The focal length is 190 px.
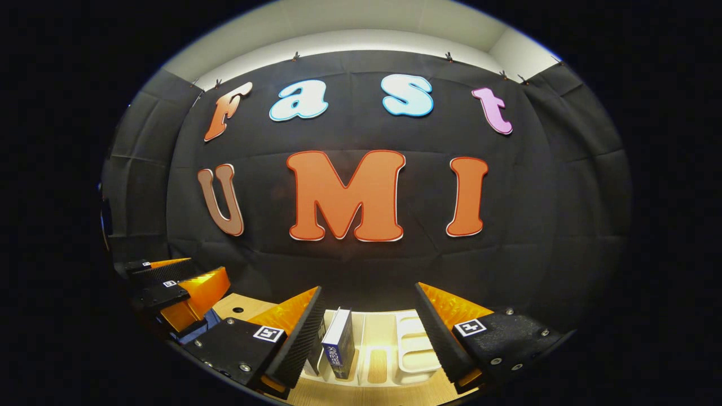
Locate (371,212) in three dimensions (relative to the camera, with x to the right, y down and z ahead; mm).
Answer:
(27, 17, 514)

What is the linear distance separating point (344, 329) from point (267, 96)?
2.836 ft

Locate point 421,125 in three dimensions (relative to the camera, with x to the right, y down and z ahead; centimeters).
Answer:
(18.3, -28.7, 48.5)

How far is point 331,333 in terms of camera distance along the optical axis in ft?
0.857

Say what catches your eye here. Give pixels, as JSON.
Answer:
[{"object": "white slotted bookshelf", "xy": [414, 349]}, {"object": "blue-spined book", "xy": [338, 344]}]

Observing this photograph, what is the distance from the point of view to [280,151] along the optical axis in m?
0.510

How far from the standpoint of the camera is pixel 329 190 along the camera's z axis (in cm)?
51.0

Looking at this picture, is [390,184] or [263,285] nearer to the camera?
[390,184]

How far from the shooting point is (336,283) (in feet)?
1.933

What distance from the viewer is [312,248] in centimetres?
55.8

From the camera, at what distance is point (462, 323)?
0.064 meters

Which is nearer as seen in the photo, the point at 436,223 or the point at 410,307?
the point at 436,223

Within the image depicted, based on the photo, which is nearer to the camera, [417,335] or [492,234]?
[417,335]

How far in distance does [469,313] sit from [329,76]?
0.787 meters

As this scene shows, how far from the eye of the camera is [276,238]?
55.7 centimetres

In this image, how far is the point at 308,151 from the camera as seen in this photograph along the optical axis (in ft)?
1.634

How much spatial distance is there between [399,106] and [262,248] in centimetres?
72.1

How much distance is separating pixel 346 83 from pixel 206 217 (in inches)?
32.47
